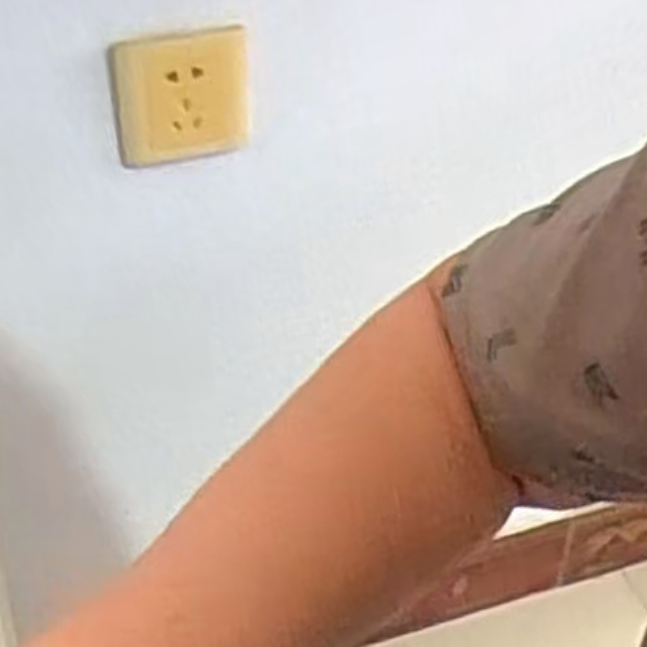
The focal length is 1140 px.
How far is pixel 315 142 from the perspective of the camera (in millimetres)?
800

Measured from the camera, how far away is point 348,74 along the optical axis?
75.0 cm

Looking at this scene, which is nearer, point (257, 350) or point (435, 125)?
point (435, 125)

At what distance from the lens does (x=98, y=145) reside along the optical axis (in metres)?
0.740

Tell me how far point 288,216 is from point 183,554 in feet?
1.836

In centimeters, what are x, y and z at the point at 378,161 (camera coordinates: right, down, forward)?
(3.9, -11.5, 83.4)

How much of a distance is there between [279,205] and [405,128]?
0.106 metres

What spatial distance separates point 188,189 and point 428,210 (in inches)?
8.08

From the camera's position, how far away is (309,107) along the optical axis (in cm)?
77.6

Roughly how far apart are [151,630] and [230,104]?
1.686 ft

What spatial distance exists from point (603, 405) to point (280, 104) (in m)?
0.506

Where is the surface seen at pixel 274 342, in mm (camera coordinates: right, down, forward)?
(-41, 16, 968)

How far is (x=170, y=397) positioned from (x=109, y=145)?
29.1 centimetres

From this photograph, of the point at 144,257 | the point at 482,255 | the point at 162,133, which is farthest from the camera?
the point at 144,257

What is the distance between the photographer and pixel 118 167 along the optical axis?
30.10 inches

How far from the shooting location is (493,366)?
345 mm

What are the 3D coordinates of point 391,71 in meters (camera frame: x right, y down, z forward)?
(0.043, -0.159, 0.751)

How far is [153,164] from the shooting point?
0.771m

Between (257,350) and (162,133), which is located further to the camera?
(257,350)

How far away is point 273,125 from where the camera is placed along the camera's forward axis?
782 mm

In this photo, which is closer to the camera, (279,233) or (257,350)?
(279,233)

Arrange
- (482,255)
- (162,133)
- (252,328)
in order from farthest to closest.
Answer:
1. (252,328)
2. (162,133)
3. (482,255)

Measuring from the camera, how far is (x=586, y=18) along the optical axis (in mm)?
777
